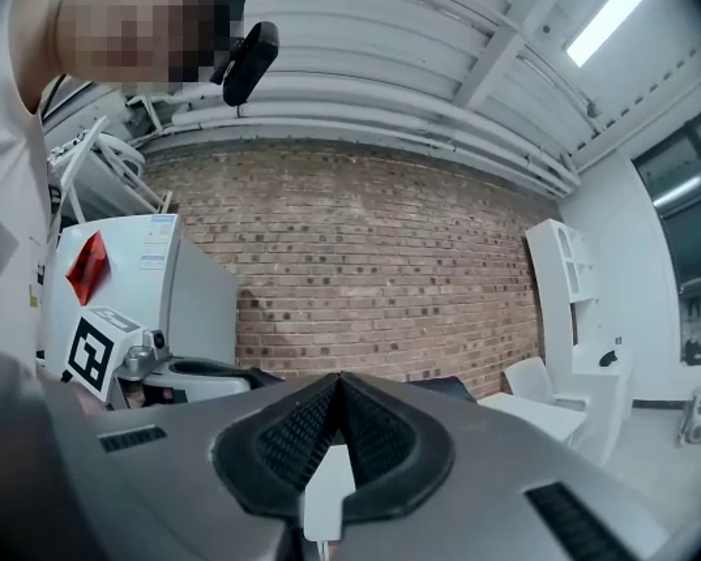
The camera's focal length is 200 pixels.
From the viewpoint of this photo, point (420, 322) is 105.3 cm away.
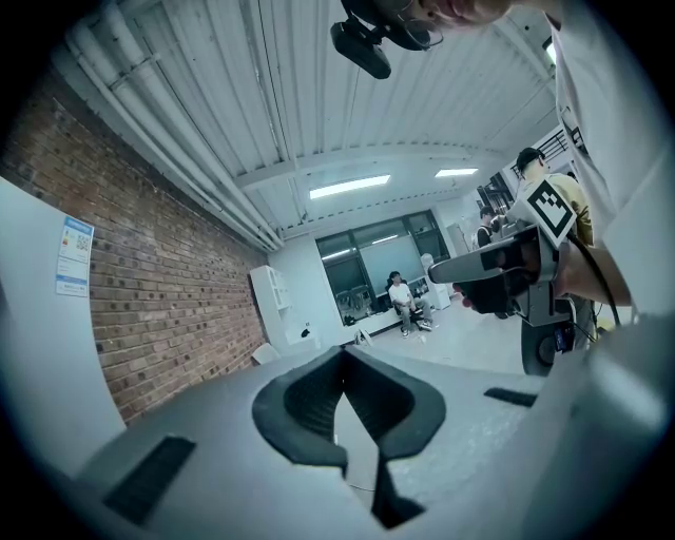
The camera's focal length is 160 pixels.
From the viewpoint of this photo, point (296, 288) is 331.3 cm away.
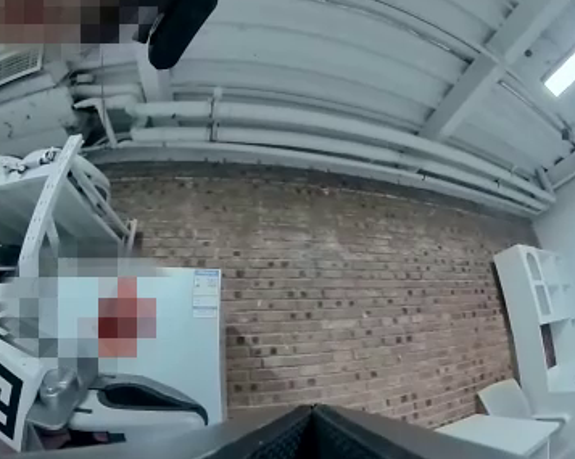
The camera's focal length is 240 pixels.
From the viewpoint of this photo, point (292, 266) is 135.4 cm away.
